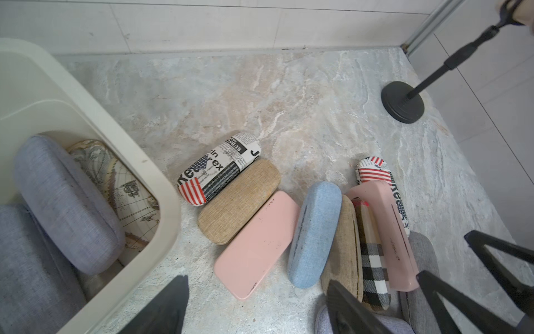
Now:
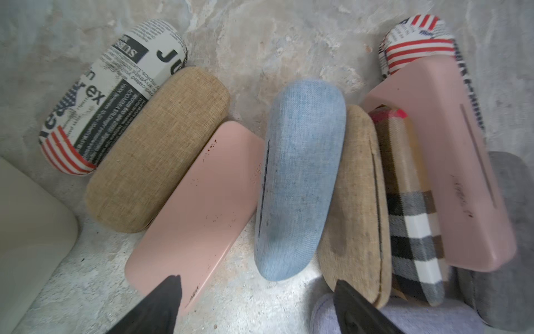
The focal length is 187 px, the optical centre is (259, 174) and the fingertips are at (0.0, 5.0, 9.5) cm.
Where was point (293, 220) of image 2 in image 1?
[315, 248]
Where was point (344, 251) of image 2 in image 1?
[339, 271]
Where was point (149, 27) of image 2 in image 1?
[247, 137]
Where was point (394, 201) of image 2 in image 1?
[363, 247]
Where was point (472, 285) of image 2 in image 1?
[408, 309]
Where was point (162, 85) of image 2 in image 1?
[249, 166]
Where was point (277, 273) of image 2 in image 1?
[302, 281]
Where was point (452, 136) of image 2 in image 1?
[389, 218]
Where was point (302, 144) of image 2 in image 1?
[323, 210]
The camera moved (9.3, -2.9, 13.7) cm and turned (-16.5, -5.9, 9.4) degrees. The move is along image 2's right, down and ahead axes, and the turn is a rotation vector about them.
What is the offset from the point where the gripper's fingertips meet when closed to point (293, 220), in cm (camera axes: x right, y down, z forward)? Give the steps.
Same point in image 1: (315, 248)
Lens distortion: small
Without the rotation = (315, 248) rotated by (16.5, 5.9, -9.4) degrees = (339, 181)
Shift in x = 339 − 293 = 46 px
Pixels from centre = 339 − 259 = 80 px
Depth = (focal length × move right − pixels from centre × move ahead) ÷ shift = (187 × 9.3 − 80 × 13.7) ÷ 46 = (1739.1 − 1096) ÷ 46 = 643.1 ÷ 46 = 14.0 cm
Right of the camera ≈ 2.5 cm
Down from the camera ≈ 3.2 cm
From the fingertips = (right, down, depth) − fingertips = (2.5, 3.2, 14.0) − (0.0, 5.0, 9.5) = (2.5, -1.8, 4.5) cm
Between the fingers? no
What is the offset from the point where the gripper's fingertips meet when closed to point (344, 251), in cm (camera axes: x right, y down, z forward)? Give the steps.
Same point in image 1: (339, 271)
Lens distortion: small, but non-square pixels can throw off triangulation
Depth ≈ 15.3 cm
Right of the camera ≈ 7.0 cm
Down from the camera ≈ 5.9 cm
From the fingertips = (right, down, depth) − fingertips = (7.0, 5.9, 15.3) − (0.0, 5.0, 9.5) = (7.0, 0.9, 5.8) cm
Between the fingers? no
